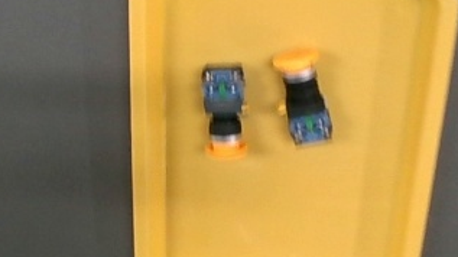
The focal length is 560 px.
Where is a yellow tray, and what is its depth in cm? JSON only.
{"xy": [288, 231], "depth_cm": 54.6}
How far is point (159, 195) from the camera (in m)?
0.539
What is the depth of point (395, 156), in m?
0.509
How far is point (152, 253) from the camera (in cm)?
54.8
